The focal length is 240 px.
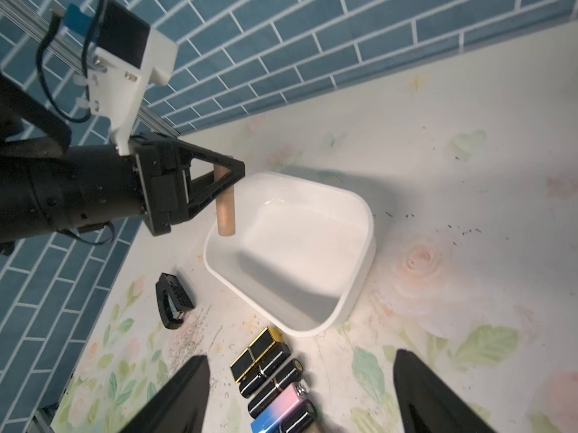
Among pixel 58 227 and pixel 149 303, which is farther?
pixel 149 303

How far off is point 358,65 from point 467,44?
0.173m

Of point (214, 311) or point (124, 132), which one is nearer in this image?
point (124, 132)

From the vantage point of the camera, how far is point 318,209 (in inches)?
15.28

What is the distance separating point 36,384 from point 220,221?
0.655m

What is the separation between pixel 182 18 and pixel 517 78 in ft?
1.842

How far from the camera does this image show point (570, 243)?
0.223 m

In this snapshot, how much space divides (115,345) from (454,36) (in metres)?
0.813

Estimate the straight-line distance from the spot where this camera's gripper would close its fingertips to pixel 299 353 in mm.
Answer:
240

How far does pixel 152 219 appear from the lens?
0.610ft

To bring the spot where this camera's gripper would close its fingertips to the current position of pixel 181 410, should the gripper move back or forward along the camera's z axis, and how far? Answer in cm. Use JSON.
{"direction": "back", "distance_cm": 2.2}

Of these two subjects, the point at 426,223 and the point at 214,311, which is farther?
the point at 214,311

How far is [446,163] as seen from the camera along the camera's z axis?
0.318 m

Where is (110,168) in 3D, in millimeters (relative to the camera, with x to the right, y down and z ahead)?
(-124, -31, 174)

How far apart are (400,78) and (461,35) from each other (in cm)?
9.6

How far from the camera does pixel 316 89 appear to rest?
55.5 centimetres

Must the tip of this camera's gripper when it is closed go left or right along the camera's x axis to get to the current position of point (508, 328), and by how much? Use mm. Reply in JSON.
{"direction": "right", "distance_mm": 202}

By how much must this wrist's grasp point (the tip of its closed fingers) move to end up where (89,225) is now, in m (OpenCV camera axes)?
(-0.148, -0.047, 0.087)

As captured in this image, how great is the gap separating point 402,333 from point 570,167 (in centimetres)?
24.0

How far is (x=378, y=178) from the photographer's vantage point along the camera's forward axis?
361mm

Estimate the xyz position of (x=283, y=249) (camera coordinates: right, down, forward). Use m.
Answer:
(-0.009, 0.051, 0.391)

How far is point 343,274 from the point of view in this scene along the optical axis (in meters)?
0.323

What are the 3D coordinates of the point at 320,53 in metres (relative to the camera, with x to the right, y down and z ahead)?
(0.062, -0.297, 0.484)

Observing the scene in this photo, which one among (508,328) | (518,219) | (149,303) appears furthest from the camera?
(149,303)

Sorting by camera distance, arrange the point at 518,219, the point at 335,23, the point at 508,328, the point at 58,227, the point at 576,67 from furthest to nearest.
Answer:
the point at 335,23 > the point at 576,67 > the point at 518,219 > the point at 508,328 > the point at 58,227

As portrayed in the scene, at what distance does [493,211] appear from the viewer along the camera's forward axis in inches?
10.50

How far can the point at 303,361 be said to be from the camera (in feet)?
0.984
